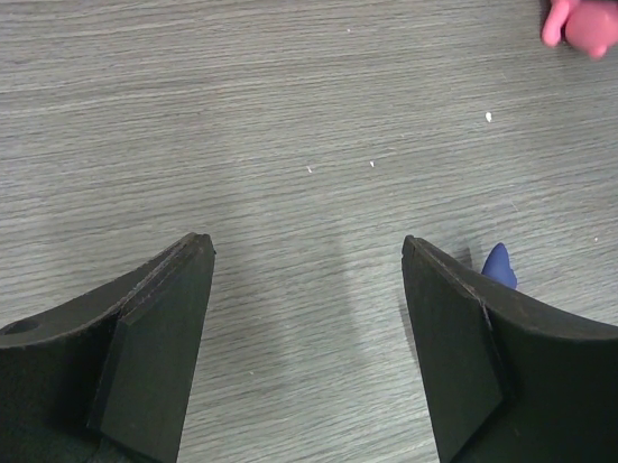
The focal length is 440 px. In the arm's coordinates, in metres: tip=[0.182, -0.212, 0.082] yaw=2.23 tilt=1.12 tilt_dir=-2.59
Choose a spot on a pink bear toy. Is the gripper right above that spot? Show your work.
Pink bear toy: pixel (596, 25)
Spot straight below the gripper: (275, 265)
Gap right in the image ≈ 0.182 m
Gap up in the image ≈ 0.140 m
Image right, in the arm's axes = (cos(yaw), sin(yaw)) = (cos(2.23), sin(2.23)) = (-0.612, 0.790)
Image up, in the arm's axes = (-sin(yaw), cos(yaw)) = (-0.790, -0.612)
Move = gap right × image right + gap up × image up = 0.182 × (-0.612, 0.790) + 0.140 × (-0.790, -0.612) = (-0.222, 0.058) m
Goal = tip + move = (0.182, -0.212) + (-0.222, 0.058) = (-0.040, -0.154) m
Distance to move = √((-0.222)² + 0.058²) = 0.229 m
Lined up (within 0.02 m)? 0.229 ≥ 0.02, so no
